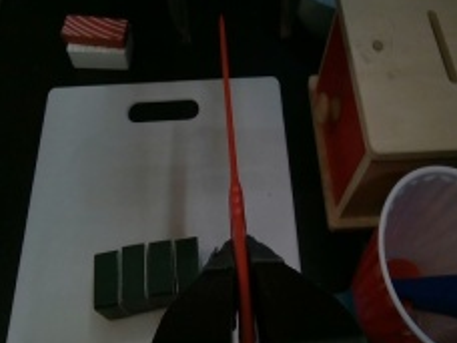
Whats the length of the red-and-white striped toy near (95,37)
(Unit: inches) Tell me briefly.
Roughly 3.1 inches.
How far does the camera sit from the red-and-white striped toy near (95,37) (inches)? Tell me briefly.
Roughly 14.6 inches.
